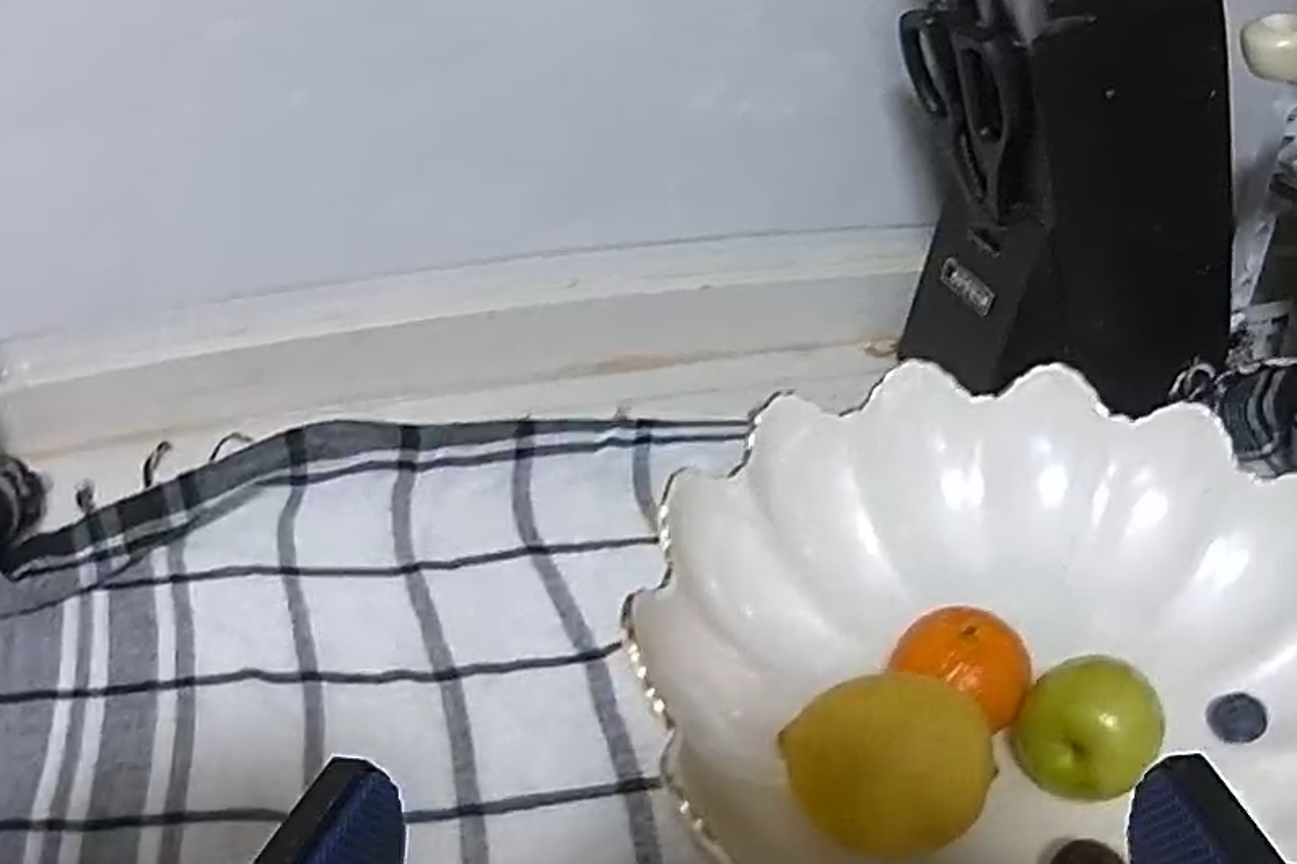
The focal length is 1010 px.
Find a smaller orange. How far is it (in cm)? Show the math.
Position in the image: (962, 648)
Endpoints: (911, 626), (1027, 689)
Size in pixels = √((1027 - 911)² + (689 - 626)²) = 132 px
True size ≈ 4.4 cm
Distance from the camera = focal length · true size / size in pixels = 1010 · 4.4 / 132 = 33.7 cm
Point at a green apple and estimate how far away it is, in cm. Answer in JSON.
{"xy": [1089, 729], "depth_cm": 29.7}
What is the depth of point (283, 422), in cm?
47.3
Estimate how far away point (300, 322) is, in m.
0.457
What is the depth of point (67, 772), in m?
0.297
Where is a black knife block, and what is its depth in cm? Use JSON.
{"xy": [1107, 259], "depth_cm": 43.6}
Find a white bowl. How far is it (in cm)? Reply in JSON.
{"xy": [1097, 531], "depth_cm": 40.3}
